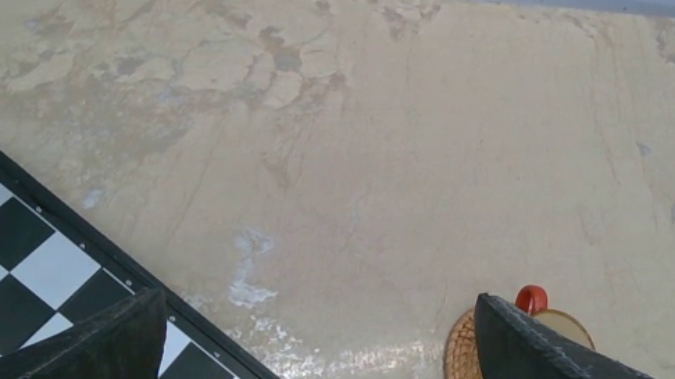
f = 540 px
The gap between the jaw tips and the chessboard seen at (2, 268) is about 26 centimetres.
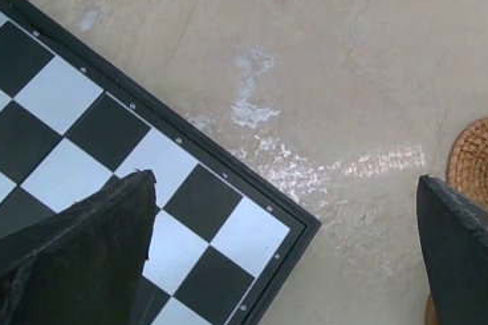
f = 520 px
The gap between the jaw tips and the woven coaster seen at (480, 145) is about 28 centimetres.
